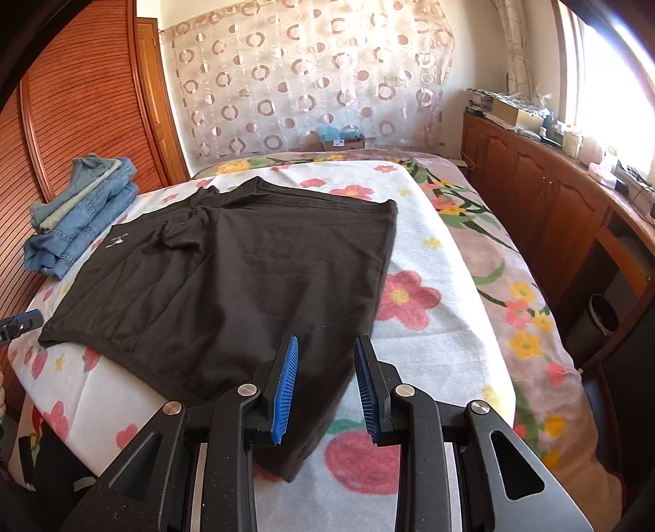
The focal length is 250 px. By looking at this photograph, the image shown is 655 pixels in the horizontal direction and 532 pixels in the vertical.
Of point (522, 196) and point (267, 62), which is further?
point (267, 62)

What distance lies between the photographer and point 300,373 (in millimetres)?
144

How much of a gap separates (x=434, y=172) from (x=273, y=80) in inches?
54.69

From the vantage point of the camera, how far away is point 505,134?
41.27 inches

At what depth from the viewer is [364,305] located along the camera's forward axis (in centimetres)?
17.4

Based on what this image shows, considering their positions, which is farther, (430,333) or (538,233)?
(538,233)

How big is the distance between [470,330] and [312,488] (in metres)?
0.138

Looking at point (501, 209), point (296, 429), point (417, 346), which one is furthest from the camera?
point (501, 209)

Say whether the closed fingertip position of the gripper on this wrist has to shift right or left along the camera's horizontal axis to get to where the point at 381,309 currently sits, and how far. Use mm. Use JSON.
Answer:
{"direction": "right", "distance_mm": 40}

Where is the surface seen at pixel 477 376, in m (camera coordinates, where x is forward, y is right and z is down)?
(0.130, 0.094, 0.058)

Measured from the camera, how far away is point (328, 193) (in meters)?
0.342

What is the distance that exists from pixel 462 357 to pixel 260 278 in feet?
0.536

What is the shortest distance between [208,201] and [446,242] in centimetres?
32.0

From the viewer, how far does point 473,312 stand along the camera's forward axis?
166 millimetres

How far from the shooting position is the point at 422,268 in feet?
0.666

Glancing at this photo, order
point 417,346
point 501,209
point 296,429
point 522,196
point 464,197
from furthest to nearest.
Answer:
1. point 501,209
2. point 522,196
3. point 464,197
4. point 417,346
5. point 296,429

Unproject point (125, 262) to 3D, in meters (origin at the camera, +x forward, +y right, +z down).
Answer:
(0.257, -0.249, -0.023)

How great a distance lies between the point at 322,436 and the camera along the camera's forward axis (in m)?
0.118

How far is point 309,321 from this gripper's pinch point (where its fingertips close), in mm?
44

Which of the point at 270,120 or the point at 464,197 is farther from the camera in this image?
the point at 270,120

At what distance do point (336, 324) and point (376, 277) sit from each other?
0.167ft

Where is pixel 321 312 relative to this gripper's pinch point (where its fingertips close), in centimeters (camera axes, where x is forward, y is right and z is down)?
(4.7, -0.2, -1.5)

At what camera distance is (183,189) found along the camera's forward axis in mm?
432

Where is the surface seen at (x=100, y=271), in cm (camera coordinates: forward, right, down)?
(25.2, -29.8, -1.2)

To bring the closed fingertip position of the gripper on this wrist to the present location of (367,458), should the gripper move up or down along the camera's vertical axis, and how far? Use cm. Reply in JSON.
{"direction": "down", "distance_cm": 5.3}

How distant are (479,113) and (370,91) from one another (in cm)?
81.2

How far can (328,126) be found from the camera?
1.723 meters
